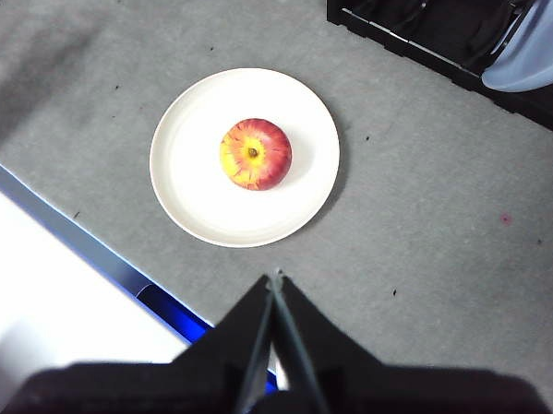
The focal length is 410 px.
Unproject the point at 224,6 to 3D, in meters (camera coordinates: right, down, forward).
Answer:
(-0.063, -0.246, 0.512)

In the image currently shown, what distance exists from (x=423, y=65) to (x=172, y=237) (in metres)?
0.335

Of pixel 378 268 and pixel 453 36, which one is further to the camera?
pixel 453 36

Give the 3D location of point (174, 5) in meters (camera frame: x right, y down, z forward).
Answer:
(-0.127, -0.251, 0.519)

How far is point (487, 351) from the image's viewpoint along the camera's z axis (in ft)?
1.267

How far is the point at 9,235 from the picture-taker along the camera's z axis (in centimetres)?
45.3

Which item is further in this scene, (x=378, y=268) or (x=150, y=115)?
(x=150, y=115)

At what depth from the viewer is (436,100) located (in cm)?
45.4

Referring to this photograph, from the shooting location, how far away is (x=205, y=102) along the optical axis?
46.6 centimetres

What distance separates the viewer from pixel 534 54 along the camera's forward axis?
0.355m

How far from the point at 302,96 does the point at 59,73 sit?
30.1 cm

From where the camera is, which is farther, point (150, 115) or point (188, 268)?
point (150, 115)

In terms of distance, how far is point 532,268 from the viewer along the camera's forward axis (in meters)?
0.400

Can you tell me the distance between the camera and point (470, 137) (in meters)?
0.439

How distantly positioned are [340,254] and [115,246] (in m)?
0.237

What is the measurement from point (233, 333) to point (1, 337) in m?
0.439

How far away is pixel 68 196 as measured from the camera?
1.529 feet

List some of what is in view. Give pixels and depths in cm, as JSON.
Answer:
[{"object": "yellow plate", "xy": [193, 195], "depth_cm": 44.3}]
